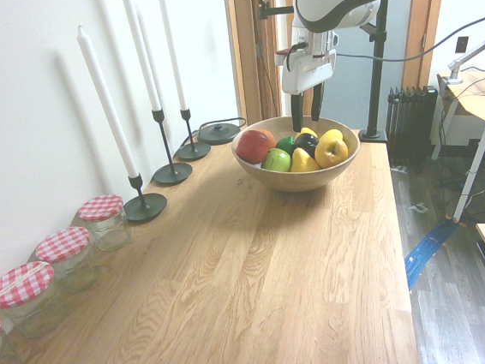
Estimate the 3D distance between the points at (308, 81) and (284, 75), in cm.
6.5
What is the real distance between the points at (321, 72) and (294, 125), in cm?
13.5
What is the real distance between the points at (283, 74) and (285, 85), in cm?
2.1
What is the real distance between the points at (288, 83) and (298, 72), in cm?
3.0
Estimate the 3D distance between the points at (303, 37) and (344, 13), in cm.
15.5
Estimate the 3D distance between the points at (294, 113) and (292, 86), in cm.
8.9
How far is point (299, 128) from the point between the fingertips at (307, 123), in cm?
4.9
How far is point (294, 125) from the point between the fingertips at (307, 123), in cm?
5.1
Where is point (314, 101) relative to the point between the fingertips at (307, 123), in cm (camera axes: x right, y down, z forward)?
2.0, -5.5, 1.1
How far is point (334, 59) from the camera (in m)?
0.801
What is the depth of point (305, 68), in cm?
69.8
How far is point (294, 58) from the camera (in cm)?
66.2
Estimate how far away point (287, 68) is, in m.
0.664
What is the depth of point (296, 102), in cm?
73.2
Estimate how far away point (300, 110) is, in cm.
73.8
